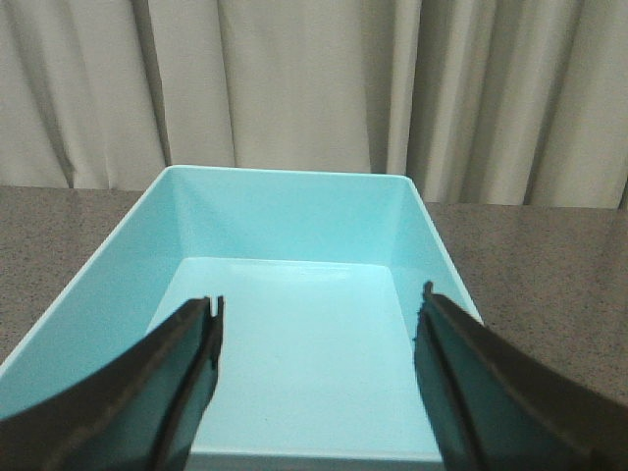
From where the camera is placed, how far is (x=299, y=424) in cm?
32.2

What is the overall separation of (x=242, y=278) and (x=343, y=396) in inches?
6.88

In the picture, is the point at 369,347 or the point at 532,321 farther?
the point at 532,321

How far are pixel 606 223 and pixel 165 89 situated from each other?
594 millimetres

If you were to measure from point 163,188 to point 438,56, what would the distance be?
399mm

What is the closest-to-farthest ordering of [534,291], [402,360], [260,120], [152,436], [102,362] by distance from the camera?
[152,436] < [102,362] < [402,360] < [534,291] < [260,120]

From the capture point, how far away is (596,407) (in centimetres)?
6.9

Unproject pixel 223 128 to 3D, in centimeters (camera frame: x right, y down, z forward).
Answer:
(-11.9, -11.2, 62.6)

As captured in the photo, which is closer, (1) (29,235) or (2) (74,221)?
(1) (29,235)

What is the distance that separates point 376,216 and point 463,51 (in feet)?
0.897

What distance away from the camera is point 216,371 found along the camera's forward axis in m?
0.111

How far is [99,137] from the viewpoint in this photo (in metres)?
0.639

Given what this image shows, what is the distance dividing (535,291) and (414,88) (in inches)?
12.09

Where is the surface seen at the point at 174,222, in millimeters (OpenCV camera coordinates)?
(-138, 8, 471)

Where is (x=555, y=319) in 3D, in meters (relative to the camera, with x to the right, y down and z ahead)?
(0.221, 0.097, 0.445)

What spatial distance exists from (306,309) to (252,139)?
303 millimetres

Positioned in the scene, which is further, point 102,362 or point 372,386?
point 372,386

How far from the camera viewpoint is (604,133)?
0.646m

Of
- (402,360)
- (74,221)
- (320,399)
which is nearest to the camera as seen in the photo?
(320,399)

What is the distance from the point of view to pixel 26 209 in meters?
0.603

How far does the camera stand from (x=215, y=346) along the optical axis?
0.362 feet

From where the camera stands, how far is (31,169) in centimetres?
65.8

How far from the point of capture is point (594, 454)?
5.9 centimetres
